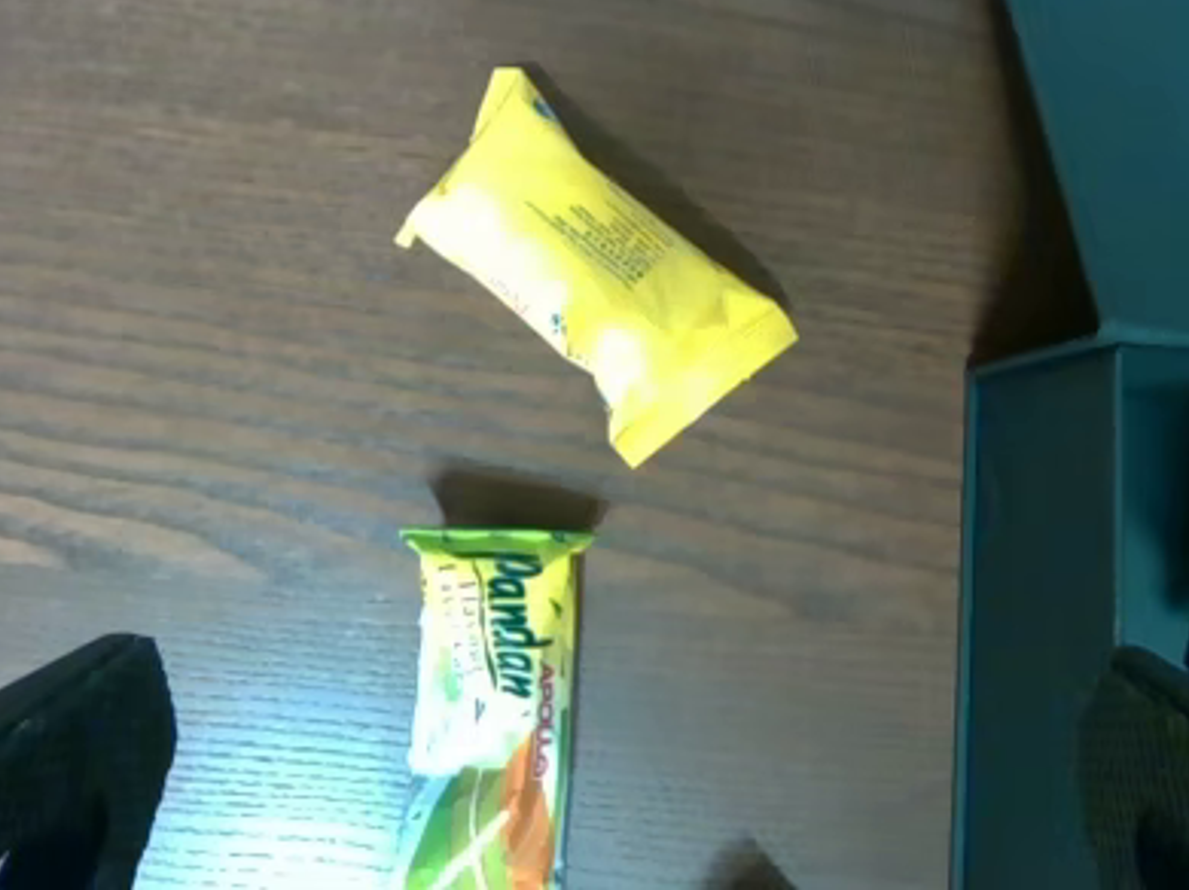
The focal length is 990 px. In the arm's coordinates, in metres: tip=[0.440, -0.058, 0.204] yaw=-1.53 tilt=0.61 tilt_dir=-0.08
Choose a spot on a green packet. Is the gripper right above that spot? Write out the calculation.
Green packet: at (498, 574)
Where the gripper would land: (555, 556)
Error right in the image ≈ -0.016 m
Error up in the image ≈ -0.005 m
Image right, in the arm's axes = (cos(yaw), sin(yaw)) = (cos(-1.53), sin(-1.53)) = (0.041, -0.999)
Image up, in the arm's axes = (-sin(yaw), cos(yaw)) = (0.999, 0.041)
Move = error right × image right + error up × image up = -0.016 × (0.041, -0.999) + (-0.005) × (0.999, 0.041) = (-0.006, 0.016) m
New position = tip + move = (0.440, -0.058) + (-0.006, 0.016) = (0.434, -0.042) m
Length of the move = √((-0.006)² + 0.016²) = 0.017 m
Lined up (within 0.02 m)? 0.017 < 0.02, so yes
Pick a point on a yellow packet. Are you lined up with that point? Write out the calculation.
Yellow packet: at (641, 309)
Where the gripper would land: (555, 556)
Error right in the image ≈ 0.022 m
Error up in the image ≈ 0.069 m
Image right, in the arm's axes = (cos(yaw), sin(yaw)) = (cos(-1.53), sin(-1.53)) = (0.041, -0.999)
Image up, in the arm's axes = (-sin(yaw), cos(yaw)) = (0.999, 0.041)
Move = error right × image right + error up × image up = 0.022 × (0.041, -0.999) + 0.069 × (0.999, 0.041) = (0.070, -0.019) m
New position = tip + move = (0.440, -0.058) + (0.070, -0.019) = (0.510, -0.077) m
Length of the move = √(0.070² + (-0.019)²) = 0.073 m
Lined up (within 0.02 m)? 0.073 ≥ 0.02, so no
